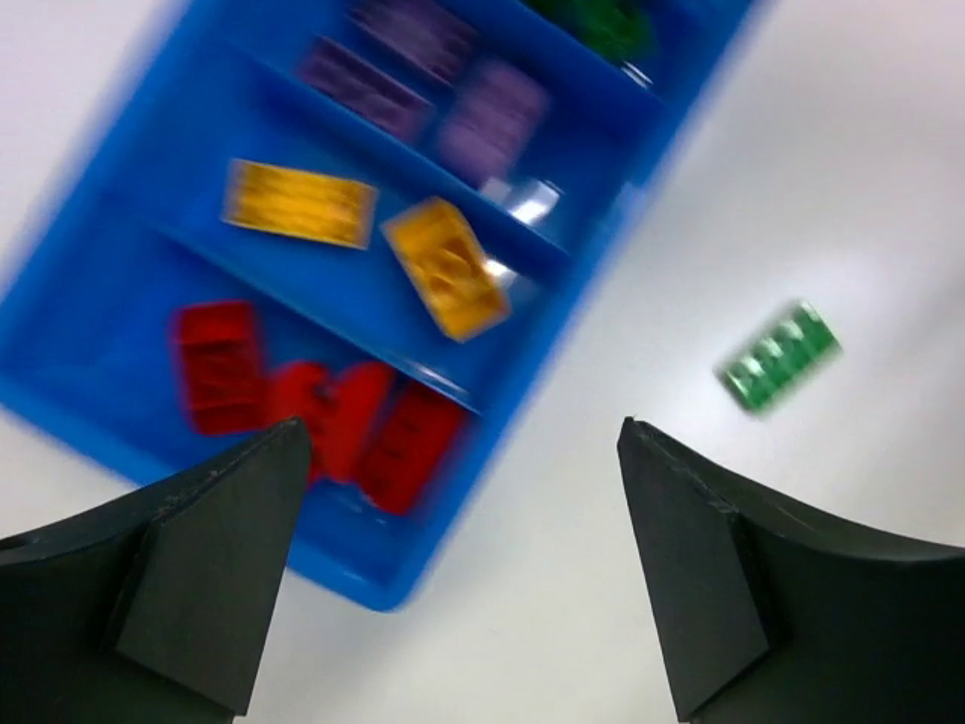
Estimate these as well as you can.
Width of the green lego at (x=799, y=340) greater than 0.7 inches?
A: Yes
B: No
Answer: A: Yes
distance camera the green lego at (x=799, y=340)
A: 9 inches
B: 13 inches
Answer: B: 13 inches
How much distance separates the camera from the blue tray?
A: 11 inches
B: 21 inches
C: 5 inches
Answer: A: 11 inches
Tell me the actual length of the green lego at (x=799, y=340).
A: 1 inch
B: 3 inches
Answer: B: 3 inches
